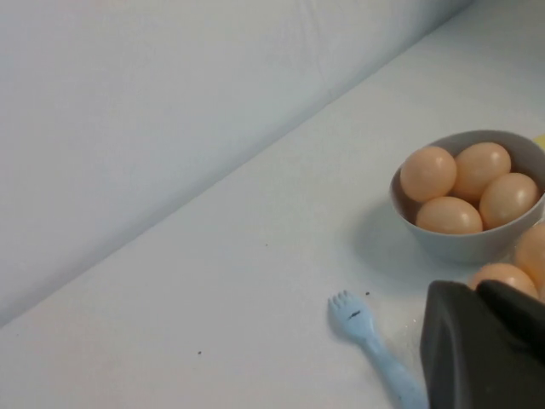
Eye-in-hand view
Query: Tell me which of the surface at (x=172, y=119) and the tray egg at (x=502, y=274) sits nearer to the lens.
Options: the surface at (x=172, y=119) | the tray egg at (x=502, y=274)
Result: the tray egg at (x=502, y=274)
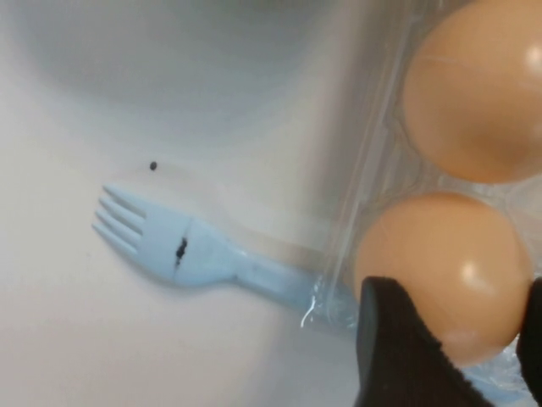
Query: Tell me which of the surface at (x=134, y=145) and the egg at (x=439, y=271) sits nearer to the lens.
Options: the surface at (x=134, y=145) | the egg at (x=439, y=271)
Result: the egg at (x=439, y=271)
